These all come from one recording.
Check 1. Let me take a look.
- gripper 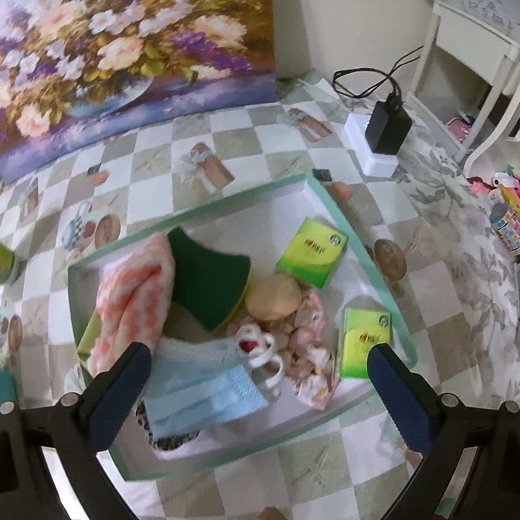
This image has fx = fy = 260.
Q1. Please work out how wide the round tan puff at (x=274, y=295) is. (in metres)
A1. 0.047 metres.

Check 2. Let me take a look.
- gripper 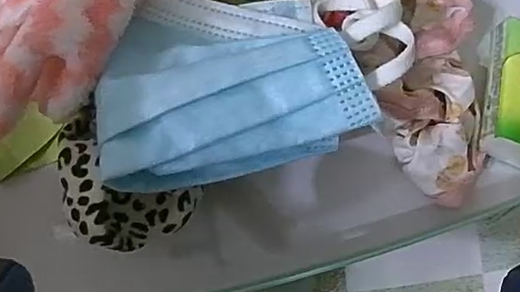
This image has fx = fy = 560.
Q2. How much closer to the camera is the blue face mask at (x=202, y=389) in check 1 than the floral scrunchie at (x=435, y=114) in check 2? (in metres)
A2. 0.064 metres.

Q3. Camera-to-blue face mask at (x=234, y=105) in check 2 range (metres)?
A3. 0.166 metres.

